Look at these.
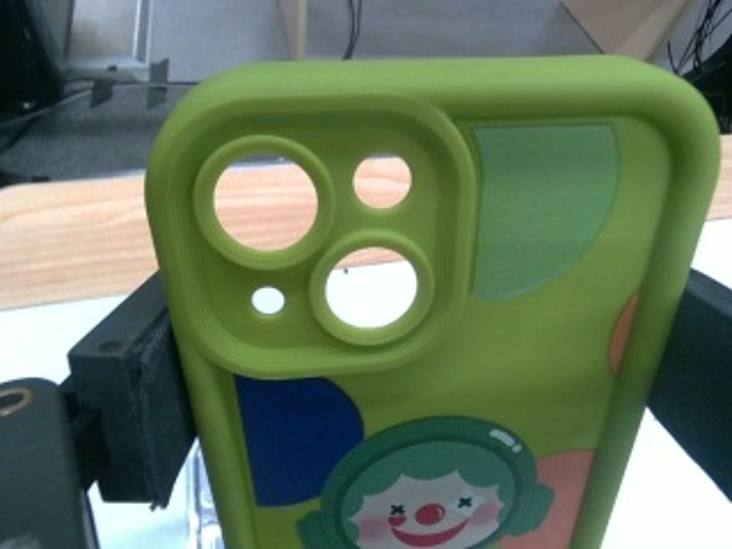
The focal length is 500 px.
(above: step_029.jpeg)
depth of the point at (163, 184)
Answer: 6 cm
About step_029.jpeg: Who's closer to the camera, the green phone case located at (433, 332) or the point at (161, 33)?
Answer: the green phone case located at (433, 332)
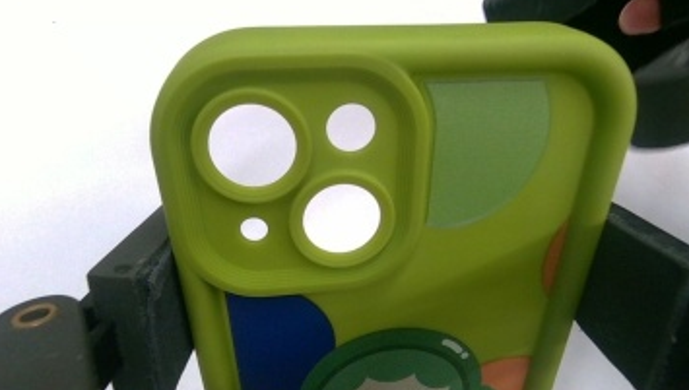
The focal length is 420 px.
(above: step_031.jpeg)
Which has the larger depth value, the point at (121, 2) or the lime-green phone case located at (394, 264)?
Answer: the point at (121, 2)
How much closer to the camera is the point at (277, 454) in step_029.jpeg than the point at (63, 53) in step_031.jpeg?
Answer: 17 cm
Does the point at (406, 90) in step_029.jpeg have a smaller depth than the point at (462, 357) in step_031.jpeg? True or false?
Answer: true
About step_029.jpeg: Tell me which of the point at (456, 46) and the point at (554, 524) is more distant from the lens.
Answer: the point at (456, 46)
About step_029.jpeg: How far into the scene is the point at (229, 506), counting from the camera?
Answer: 9 cm
